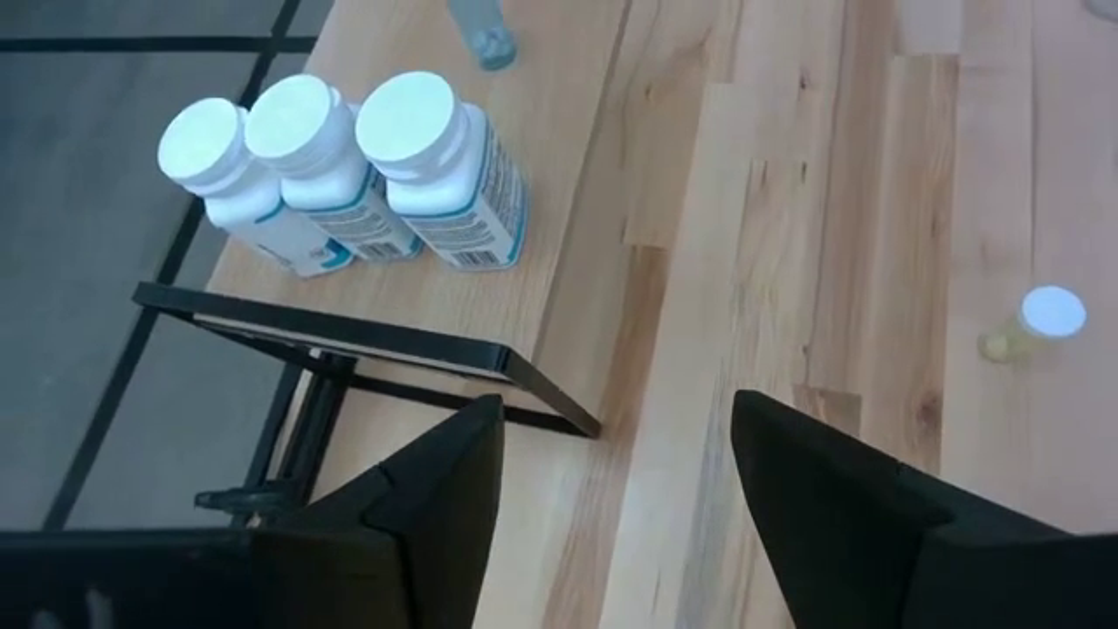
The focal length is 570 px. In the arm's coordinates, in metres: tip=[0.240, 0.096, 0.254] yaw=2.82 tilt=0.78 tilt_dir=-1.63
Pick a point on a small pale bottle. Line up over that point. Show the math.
Small pale bottle: pixel (1050, 317)
Spot straight below the gripper: (687, 515)
Error right in the picture: about 0.188 m
Error up in the picture: about 0.086 m
Picture right, in the arm's axes = (cos(yaw), sin(yaw)) = (cos(2.82), sin(2.82)) = (-0.949, 0.316)
Picture up, in the arm's axes = (-sin(yaw), cos(yaw)) = (-0.316, -0.949)
Move = error right * picture right + error up * picture up = 0.188 * (-0.949, 0.316) + 0.086 * (-0.316, -0.949) = (-0.206, -0.022) m
Goal = tip + move = (0.240, 0.096) + (-0.206, -0.022) = (0.034, 0.074) m
Distance to move = sqrt((-0.206)^2 + (-0.022)^2) = 0.207 m
Already lined up (within 0.02 m)? 0.207 >= 0.02, so no
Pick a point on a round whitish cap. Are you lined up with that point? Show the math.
Round whitish cap: pixel (409, 119)
Spot straight below the gripper: (687, 515)
Error right in the picture: about -0.075 m
Error up in the picture: about 0.118 m
Picture right, in the arm's axes = (cos(yaw), sin(yaw)) = (cos(2.82), sin(2.82)) = (-0.949, 0.316)
Picture up, in the arm's axes = (-sin(yaw), cos(yaw)) = (-0.316, -0.949)
Move = error right * picture right + error up * picture up = -0.075 * (-0.949, 0.316) + 0.118 * (-0.316, -0.949) = (0.034, -0.136) m
Goal = tip + move = (0.240, 0.096) + (0.034, -0.136) = (0.274, -0.040) m
Distance to move = sqrt(0.034^2 + (-0.136)^2) = 0.140 m
Lined up (within 0.02 m)? 0.140 >= 0.02, so no
